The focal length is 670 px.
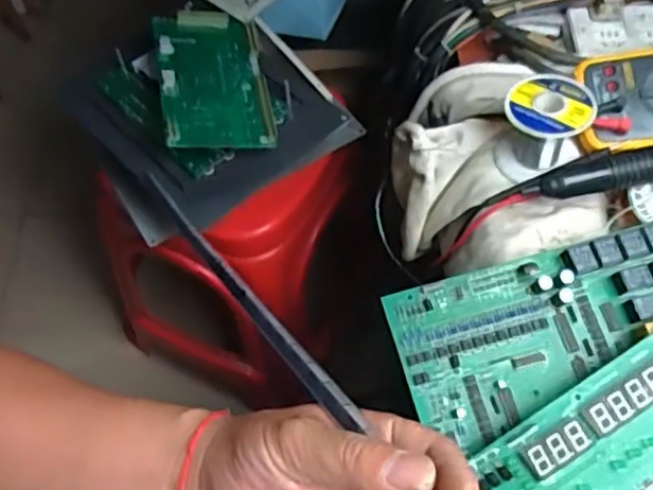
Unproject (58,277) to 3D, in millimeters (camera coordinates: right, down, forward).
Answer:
(-530, 63, 1296)

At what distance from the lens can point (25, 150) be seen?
57.77 inches

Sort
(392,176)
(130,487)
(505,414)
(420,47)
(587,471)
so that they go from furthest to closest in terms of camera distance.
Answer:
1. (420,47)
2. (392,176)
3. (505,414)
4. (587,471)
5. (130,487)

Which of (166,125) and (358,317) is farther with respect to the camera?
(358,317)

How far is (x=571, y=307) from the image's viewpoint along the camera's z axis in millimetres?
460

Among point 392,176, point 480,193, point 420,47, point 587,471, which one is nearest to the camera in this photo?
point 587,471

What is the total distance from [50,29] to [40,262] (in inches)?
24.11

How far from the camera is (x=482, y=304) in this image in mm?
466

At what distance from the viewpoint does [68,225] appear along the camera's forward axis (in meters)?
1.33

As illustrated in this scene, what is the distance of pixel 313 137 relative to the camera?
2.498 ft

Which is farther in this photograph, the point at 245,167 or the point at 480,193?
the point at 245,167

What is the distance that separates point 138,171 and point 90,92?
119 mm

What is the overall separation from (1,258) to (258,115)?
0.86 meters

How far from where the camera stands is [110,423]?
1.120 feet

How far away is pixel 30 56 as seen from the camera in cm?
155.7

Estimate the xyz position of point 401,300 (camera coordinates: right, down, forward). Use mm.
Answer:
(50, 38, 466)

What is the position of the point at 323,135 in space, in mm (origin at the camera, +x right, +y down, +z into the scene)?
(-4, -126, 766)

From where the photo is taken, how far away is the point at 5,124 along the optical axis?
4.782 ft

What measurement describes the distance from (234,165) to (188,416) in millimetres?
446

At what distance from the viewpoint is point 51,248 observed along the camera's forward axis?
1314 millimetres

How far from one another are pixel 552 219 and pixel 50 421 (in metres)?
0.38

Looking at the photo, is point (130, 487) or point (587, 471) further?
point (587, 471)

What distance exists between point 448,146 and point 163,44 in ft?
1.19
